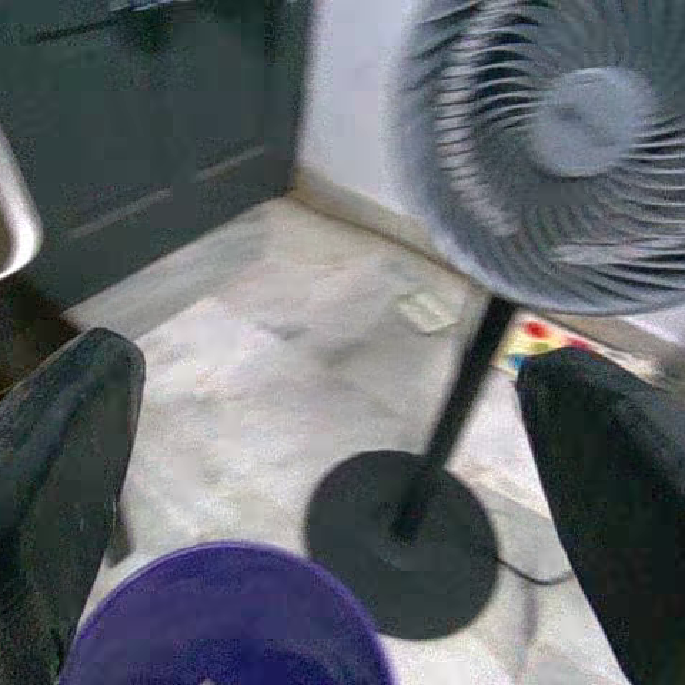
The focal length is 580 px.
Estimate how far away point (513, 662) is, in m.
0.759
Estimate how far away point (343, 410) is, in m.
1.027
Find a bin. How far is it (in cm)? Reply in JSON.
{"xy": [231, 622], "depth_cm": 59.9}
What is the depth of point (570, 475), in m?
0.086
